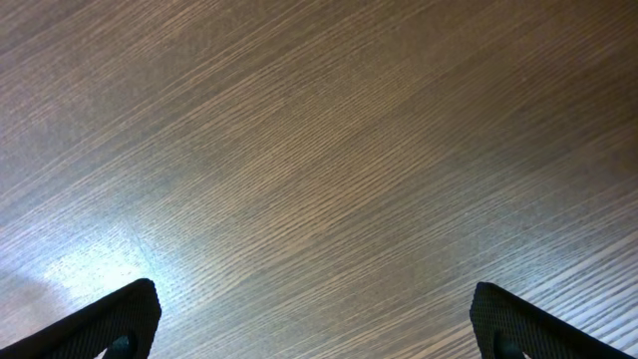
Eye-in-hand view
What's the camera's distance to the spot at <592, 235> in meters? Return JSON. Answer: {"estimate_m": 0.241}
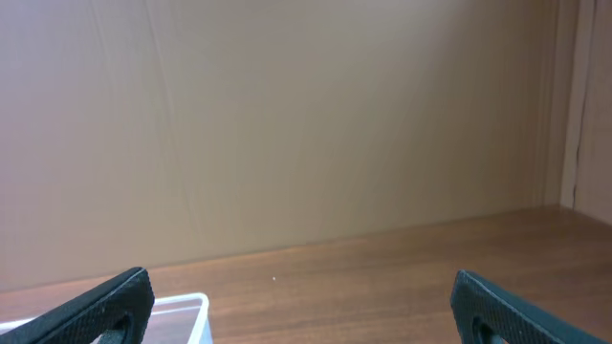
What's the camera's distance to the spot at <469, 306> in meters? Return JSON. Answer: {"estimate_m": 0.086}
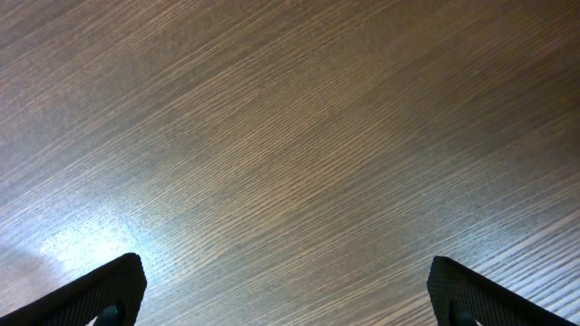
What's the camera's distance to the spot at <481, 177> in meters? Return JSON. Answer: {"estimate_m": 0.244}
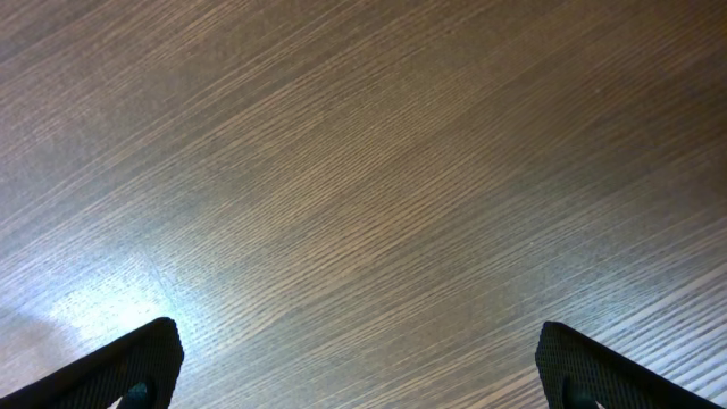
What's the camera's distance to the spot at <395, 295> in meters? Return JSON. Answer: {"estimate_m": 0.256}
